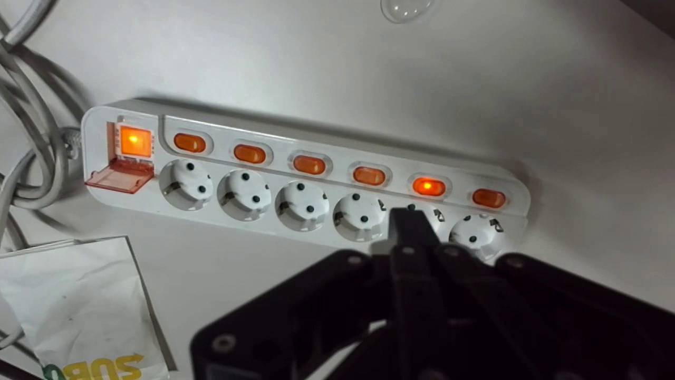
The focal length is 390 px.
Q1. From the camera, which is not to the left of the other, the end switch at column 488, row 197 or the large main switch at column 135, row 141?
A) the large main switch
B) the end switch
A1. B) the end switch

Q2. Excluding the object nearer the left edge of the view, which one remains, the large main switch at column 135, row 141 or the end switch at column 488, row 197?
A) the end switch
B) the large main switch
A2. A) the end switch

